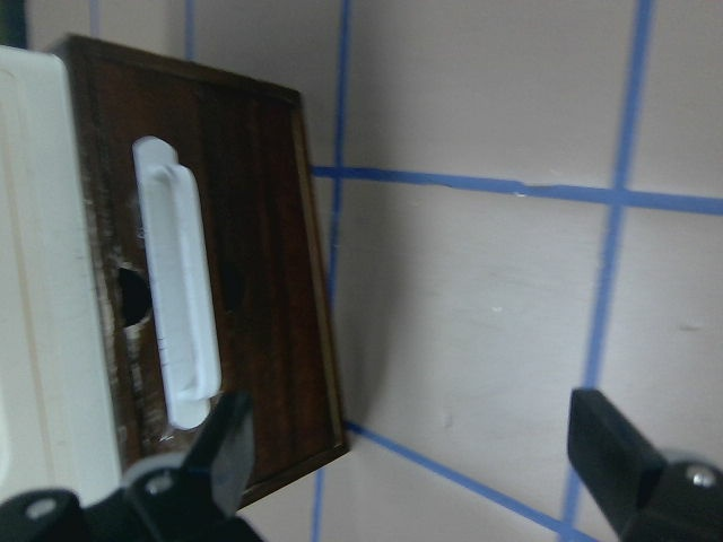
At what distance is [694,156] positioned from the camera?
0.999ft

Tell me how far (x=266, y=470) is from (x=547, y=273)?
0.27m

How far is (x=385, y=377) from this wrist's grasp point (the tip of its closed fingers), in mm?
314

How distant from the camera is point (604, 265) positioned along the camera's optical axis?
0.34m

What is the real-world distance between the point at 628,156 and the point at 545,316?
0.12m

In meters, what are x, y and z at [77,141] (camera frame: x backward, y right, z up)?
(-0.335, -0.186, 0.081)

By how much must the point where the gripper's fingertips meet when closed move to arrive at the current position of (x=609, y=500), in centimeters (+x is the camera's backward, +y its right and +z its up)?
(3.9, 4.3, -1.4)

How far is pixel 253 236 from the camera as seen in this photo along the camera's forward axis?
0.43 metres

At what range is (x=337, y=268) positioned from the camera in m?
0.49

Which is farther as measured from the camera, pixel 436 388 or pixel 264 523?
pixel 264 523

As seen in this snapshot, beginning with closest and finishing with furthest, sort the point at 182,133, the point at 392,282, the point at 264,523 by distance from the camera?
the point at 182,133 < the point at 392,282 < the point at 264,523

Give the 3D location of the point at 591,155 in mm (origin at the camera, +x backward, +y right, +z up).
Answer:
(-340, 142, 73)

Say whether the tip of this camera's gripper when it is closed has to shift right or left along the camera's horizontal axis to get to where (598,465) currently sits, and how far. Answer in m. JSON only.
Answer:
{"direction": "right", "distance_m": 0.043}

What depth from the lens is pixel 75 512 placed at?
9.4 centimetres

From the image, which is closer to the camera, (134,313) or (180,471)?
(180,471)

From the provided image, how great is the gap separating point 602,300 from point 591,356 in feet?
0.13

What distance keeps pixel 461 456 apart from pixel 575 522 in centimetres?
9.4

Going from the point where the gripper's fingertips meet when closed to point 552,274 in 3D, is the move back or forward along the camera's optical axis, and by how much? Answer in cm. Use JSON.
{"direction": "forward", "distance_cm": 20.5}

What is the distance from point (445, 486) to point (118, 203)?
33.3 centimetres

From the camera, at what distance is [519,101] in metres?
0.37

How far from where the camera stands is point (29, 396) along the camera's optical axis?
308 millimetres

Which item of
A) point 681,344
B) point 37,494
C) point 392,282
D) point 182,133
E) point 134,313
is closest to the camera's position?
point 37,494

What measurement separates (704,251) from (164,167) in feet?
1.12

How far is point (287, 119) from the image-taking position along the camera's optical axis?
18.65 inches

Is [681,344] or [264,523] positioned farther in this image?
[264,523]

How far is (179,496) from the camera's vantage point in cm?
9.5

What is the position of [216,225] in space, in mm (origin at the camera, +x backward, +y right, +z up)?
(-407, -119, 34)
